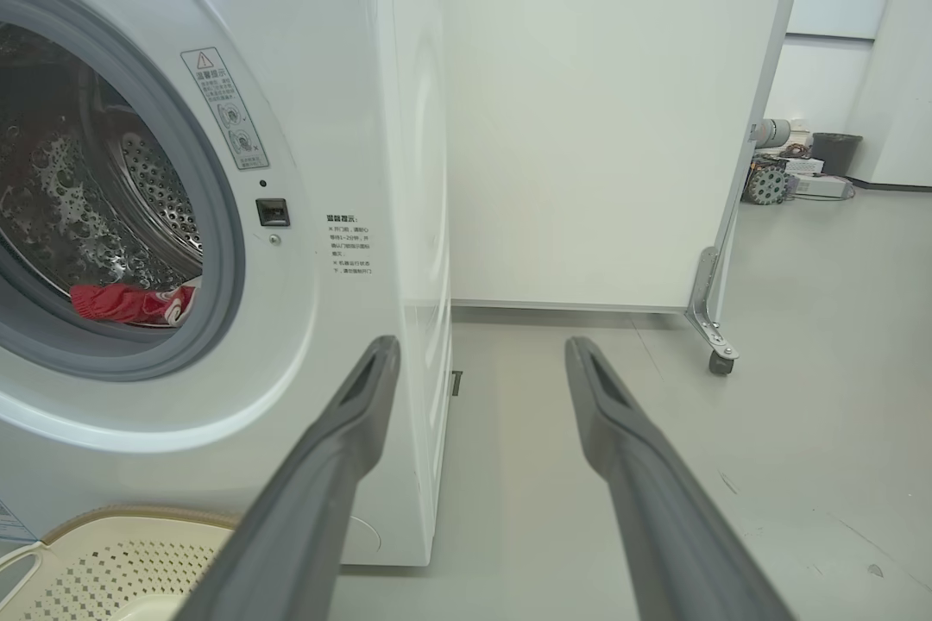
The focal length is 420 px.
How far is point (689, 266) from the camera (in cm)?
93.9
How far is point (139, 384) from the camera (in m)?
0.39
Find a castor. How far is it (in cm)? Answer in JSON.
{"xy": [721, 362], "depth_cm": 86.6}
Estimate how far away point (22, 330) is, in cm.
37.9
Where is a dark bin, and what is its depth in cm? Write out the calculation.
Location: (835, 152)
Opposite edges: (811, 151), (853, 156)
Apparent span = √((853 − 811)² + (156 − 151)²) = 42 px
Actual span ≈ 29.5 cm
Distance from the camera = focal length × actual span ÷ apparent span = 420 × 29.5 ÷ 42 = 295.0 cm
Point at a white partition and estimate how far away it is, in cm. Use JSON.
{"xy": [587, 154], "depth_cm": 83.8}
